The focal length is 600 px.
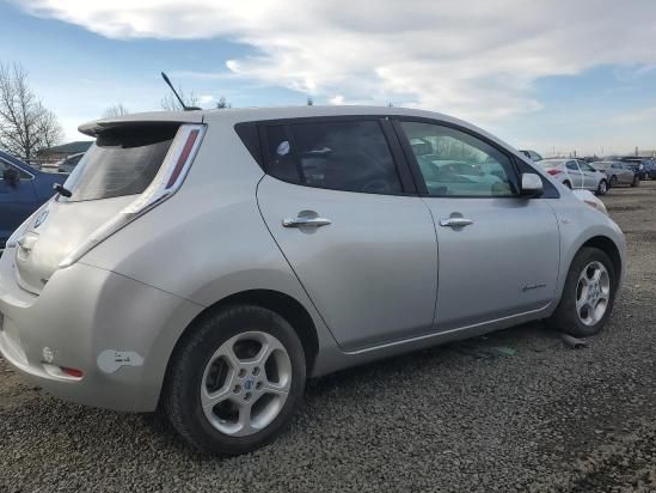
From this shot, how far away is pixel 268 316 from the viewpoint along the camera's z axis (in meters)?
2.83

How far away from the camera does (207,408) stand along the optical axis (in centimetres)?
268

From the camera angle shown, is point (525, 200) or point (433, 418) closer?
point (433, 418)

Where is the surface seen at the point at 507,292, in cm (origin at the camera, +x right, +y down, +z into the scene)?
(116, 30, 395)

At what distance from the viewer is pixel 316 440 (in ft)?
9.74

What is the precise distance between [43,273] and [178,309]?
0.70m

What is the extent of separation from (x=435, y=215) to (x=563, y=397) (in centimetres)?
127

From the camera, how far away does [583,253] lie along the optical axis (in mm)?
4522

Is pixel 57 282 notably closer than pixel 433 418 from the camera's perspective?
Yes

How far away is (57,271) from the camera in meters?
2.59

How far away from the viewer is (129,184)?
282 centimetres

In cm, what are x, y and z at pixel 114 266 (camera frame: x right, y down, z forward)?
(-89, 8, 247)

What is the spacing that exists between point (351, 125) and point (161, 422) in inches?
76.1

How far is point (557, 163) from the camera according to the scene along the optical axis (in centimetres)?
2391

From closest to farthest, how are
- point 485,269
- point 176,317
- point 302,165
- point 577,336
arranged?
1. point 176,317
2. point 302,165
3. point 485,269
4. point 577,336

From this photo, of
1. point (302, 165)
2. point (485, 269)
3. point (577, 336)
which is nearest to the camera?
point (302, 165)

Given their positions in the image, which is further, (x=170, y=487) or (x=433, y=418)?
(x=433, y=418)

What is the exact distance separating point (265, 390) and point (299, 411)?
50 cm

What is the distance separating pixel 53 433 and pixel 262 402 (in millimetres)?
1091

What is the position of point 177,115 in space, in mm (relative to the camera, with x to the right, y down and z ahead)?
(-746, -647, 2980)

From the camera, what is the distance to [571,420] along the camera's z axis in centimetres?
320

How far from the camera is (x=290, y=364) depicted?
2.94 m

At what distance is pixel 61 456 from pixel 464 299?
2.37 metres
